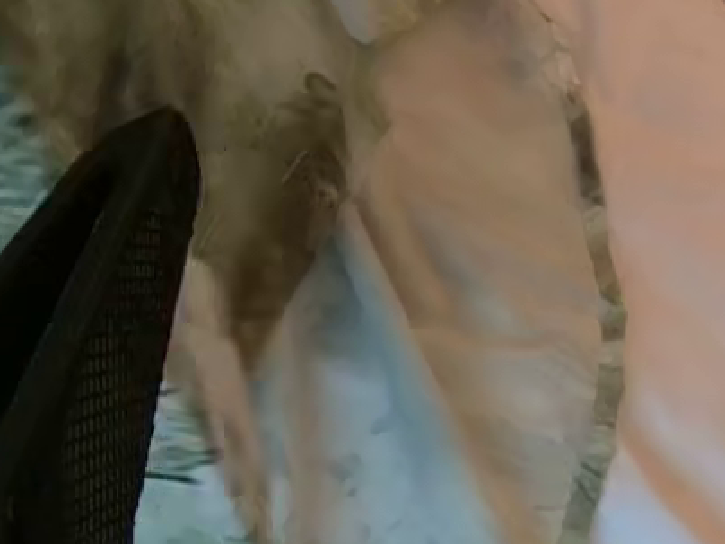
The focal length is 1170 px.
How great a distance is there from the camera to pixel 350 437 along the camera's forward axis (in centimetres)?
32.5

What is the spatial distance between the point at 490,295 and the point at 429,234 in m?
0.027

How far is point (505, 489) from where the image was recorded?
1.093 ft

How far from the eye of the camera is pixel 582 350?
366 mm

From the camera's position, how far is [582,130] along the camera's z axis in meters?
0.418

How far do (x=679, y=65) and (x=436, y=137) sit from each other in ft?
0.458

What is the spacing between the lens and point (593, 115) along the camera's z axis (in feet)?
1.419

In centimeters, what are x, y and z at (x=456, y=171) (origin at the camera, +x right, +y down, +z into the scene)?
(3.3, -3.4, 38.5)

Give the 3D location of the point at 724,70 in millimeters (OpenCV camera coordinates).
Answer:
(157, -87, 480)

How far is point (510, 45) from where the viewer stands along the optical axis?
42.6cm

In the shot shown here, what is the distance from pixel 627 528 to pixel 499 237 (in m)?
0.099

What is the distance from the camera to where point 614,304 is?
0.381m

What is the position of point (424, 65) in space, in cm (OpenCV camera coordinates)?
(2.3, -7.4, 40.7)

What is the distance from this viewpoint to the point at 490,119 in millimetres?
404

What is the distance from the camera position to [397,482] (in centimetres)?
32.1
